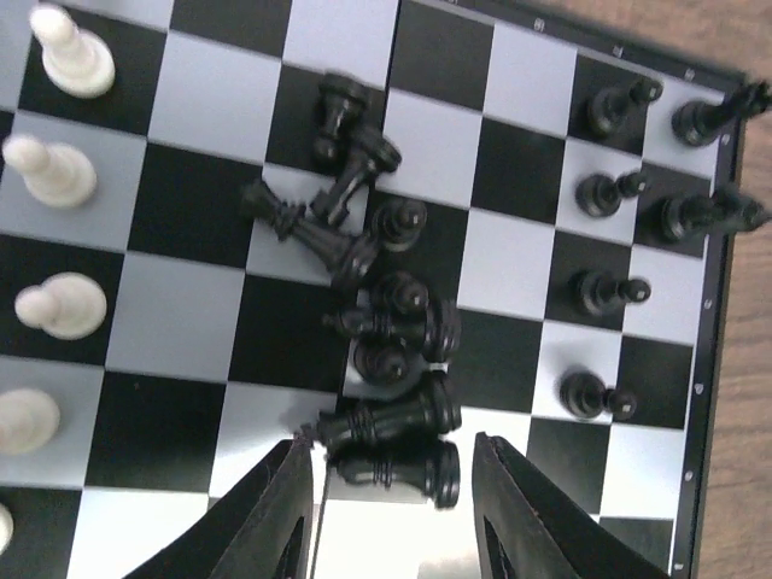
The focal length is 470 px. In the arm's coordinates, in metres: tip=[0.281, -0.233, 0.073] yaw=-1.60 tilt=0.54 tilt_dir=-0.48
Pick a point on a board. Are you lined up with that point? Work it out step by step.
Board: pixel (212, 356)
Where the gripper would land: (361, 426)
Offset right in the image ≈ -0.040 m
Offset up in the image ≈ 0.019 m
Image right, in the arm's axes = (cos(yaw), sin(yaw)) = (cos(-1.60), sin(-1.60)) = (-0.029, -1.000)
Image up, in the arm's axes = (-sin(yaw), cos(yaw)) = (1.000, -0.029)
Move = offset right · image right + offset up · image up = -0.040 · (-0.029, -1.000) + 0.019 · (1.000, -0.029) = (0.020, 0.039) m
Goal = tip + move = (0.281, -0.233) + (0.020, 0.039) = (0.301, -0.194) m
Distance to move = √(0.020² + 0.039²) = 0.044 m
Lined up (within 0.02 m)? 0.044 ≥ 0.02, so no
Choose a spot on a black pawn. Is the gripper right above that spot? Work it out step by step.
Black pawn: pixel (374, 156)
Where the gripper would land: (361, 426)
Offset right in the image ≈ 0.004 m
Offset up in the image ≈ 0.074 m
Image right, in the arm's axes = (cos(yaw), sin(yaw)) = (cos(-1.60), sin(-1.60)) = (-0.029, -1.000)
Image up, in the arm's axes = (-sin(yaw), cos(yaw)) = (1.000, -0.029)
Move = offset right · image right + offset up · image up = 0.004 · (-0.029, -1.000) + 0.074 · (1.000, -0.029) = (0.074, -0.006) m
Goal = tip + move = (0.281, -0.233) + (0.074, -0.006) = (0.355, -0.239) m
Distance to move = √(0.074² + (-0.006)²) = 0.074 m
Lined up (within 0.02 m)? 0.074 ≥ 0.02, so no
